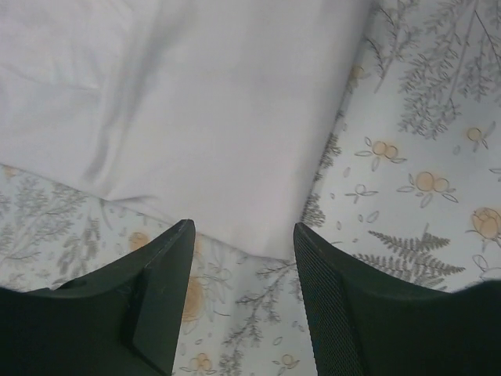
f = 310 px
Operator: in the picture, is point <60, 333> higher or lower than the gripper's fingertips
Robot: In the picture, point <60, 333> appears lower than the gripper's fingertips.
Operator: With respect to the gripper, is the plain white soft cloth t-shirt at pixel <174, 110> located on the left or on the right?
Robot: Left, no doubt.
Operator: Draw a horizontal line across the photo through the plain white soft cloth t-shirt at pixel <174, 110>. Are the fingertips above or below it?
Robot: The fingertips appear below the plain white soft cloth t-shirt at pixel <174, 110> in the photo.
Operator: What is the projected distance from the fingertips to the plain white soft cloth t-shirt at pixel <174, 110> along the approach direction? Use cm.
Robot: 13.5 cm from the fingertips.
